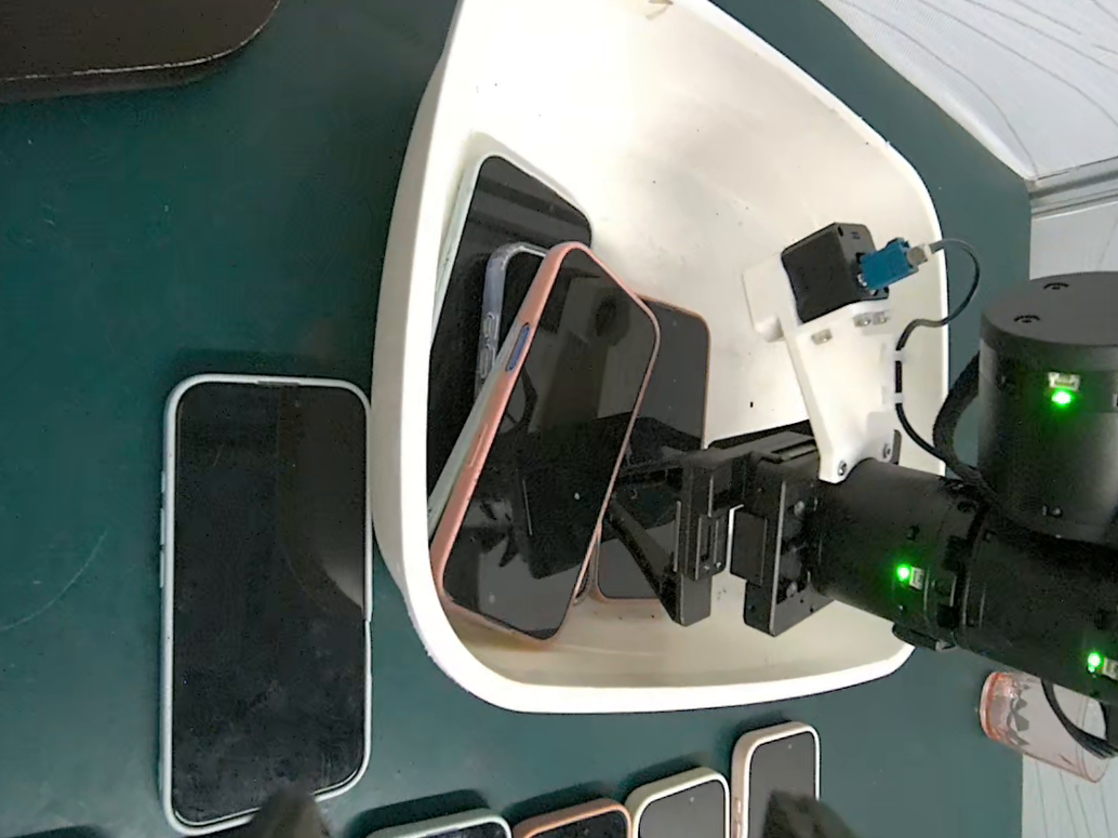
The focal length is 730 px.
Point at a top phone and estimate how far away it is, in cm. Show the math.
Location: (546, 437)
Opposite edges: (483, 616), (600, 264)
Apparent size = sqrt((600 - 483)^2 + (616 - 264)^2) = 371 px
True size ≈ 14.5 cm
Distance = focal length * true size / apparent size = 730 * 14.5 / 371 = 28.5 cm
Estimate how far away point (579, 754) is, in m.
0.358
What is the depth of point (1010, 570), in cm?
22.6
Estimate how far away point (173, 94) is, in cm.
25.6
